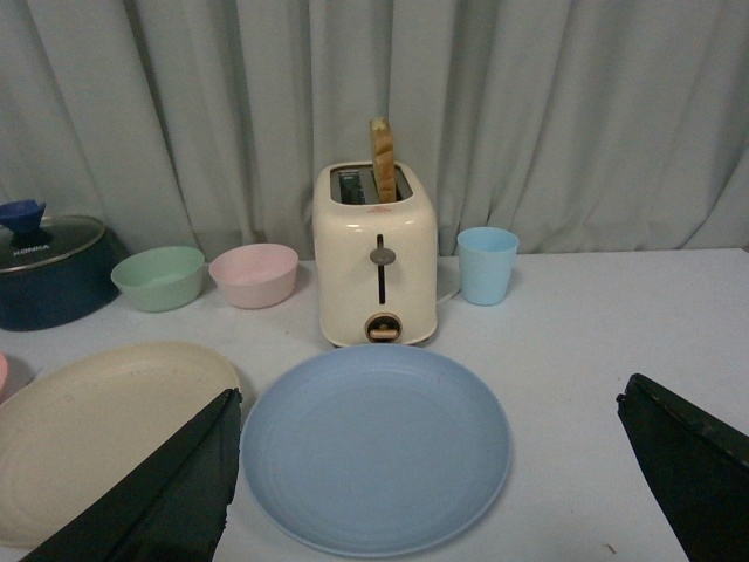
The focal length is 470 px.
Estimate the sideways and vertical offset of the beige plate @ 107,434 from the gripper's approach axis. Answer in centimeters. 25.4 cm to the left, then 25.9 cm down
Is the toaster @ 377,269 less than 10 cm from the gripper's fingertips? no
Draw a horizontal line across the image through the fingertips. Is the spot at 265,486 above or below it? below
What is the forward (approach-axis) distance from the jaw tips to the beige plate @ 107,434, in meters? ~0.221 m
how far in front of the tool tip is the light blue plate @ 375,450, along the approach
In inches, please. ~7.9 in
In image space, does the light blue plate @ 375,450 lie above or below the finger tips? below
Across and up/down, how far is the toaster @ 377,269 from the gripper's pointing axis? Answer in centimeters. 0.7 cm to the left, then 14.8 cm down
